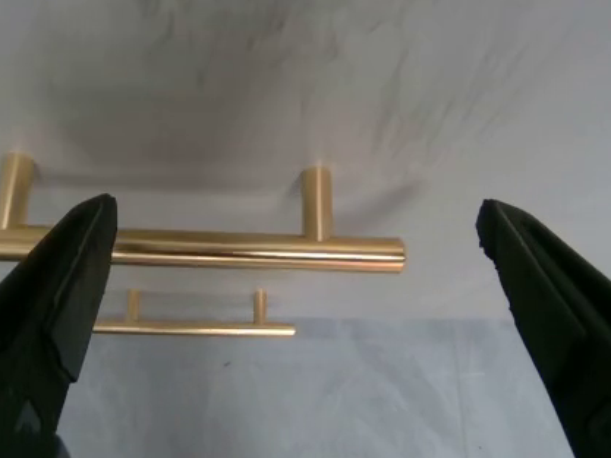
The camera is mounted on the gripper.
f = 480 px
Under 86 cm from the camera, the spot at 173,410? Return a boolean.
=> True
What's the z-distance of the spot at 391,449 from the camera, in cm? Use a full sentence.
=> The distance from the camera to the spot at 391,449 is 50 cm.
Estimate depth: the spot at 304,369. (Unit: cm) Use a full sentence.
=> From where the picture was taken, the spot at 304,369 is about 50 cm away.
